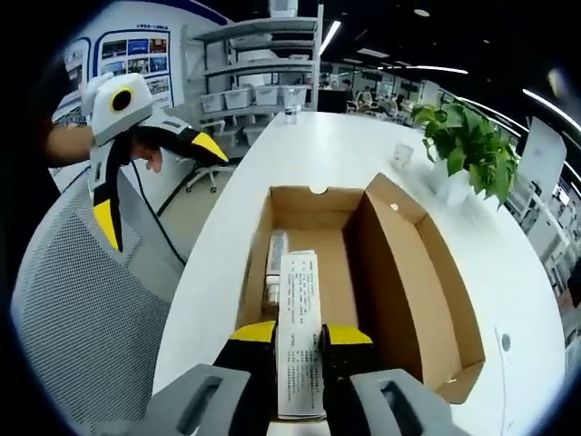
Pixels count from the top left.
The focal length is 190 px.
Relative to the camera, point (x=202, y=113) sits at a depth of 181 cm.
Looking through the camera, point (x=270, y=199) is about 29 cm away.
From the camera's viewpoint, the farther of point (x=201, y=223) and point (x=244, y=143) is point (x=244, y=143).
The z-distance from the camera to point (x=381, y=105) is 411 cm.
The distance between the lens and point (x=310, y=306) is 11 cm.
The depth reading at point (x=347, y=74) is 396 cm.
